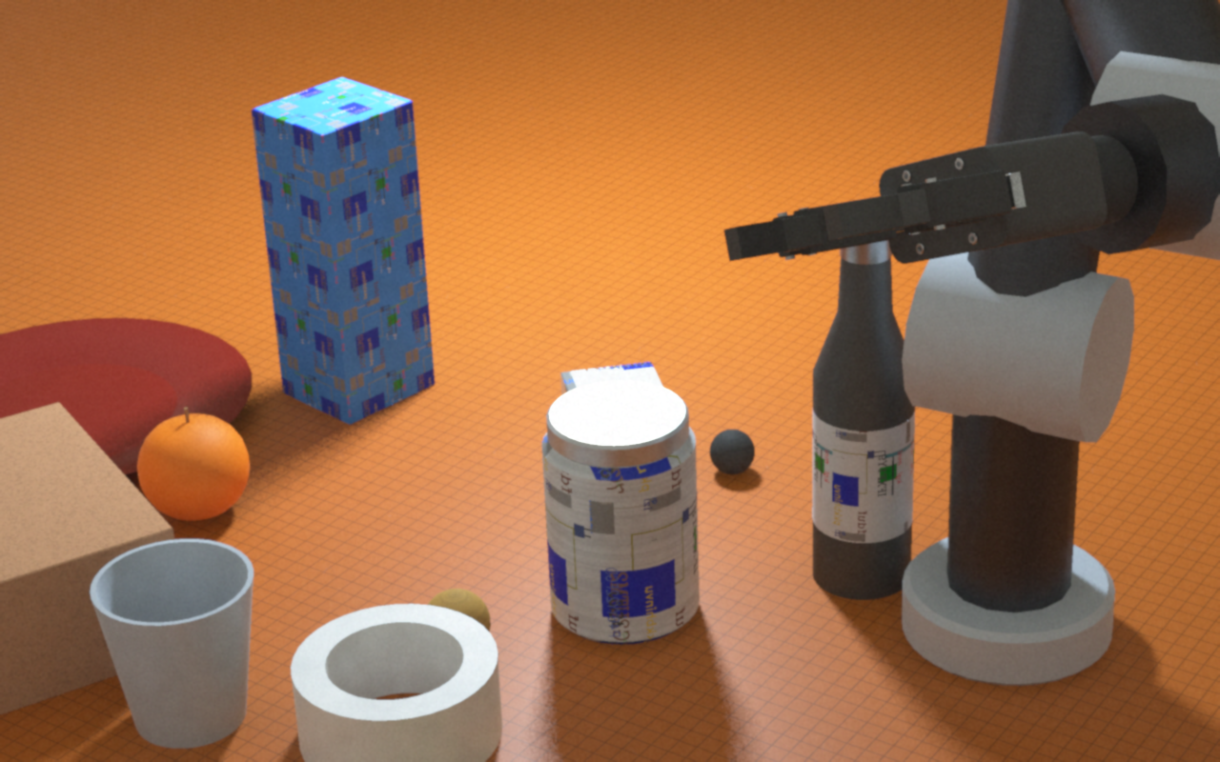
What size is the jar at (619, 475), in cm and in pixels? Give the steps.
Actual size ≈ 15.3 cm
Endpoints: (615, 381), (627, 644)
Apparent size = √((627 - 615)² + (644 - 381)²) = 263 px
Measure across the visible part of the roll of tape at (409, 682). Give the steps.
Actual size ≈ 11.1 cm
Endpoints: (293, 682), (498, 682)
Apparent size = 498 - 293 = 205 px
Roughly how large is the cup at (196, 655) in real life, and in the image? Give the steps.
Actual size ≈ 11.5 cm
Endpoints: (157, 542), (225, 736)
Apparent size = √((225 - 157)² + (736 - 542)²) = 206 px
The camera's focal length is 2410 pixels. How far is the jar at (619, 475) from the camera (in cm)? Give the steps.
Distance from the camera = focal length · actual size / apparent size = 2410 · 15.3 / 263 = 140.2 cm
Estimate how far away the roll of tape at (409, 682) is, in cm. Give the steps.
Distance from the camera = focal length · actual size / apparent size = 2410 · 11.1 / 205 = 130.5 cm
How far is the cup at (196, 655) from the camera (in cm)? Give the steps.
Distance from the camera = focal length · actual size / apparent size = 2410 · 11.5 / 206 = 134.5 cm
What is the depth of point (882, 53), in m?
2.285
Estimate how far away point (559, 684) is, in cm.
137.6
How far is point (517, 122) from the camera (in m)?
2.161
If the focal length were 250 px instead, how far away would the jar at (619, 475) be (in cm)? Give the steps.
Distance from the camera = focal length · actual size / apparent size = 250 · 15.3 / 263 = 14.5 cm
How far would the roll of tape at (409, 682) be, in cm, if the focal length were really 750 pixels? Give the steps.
Distance from the camera = focal length · actual size / apparent size = 750 · 11.1 / 205 = 40.6 cm
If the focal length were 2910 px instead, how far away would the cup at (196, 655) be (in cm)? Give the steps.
Distance from the camera = focal length · actual size / apparent size = 2910 · 11.5 / 206 = 162.5 cm
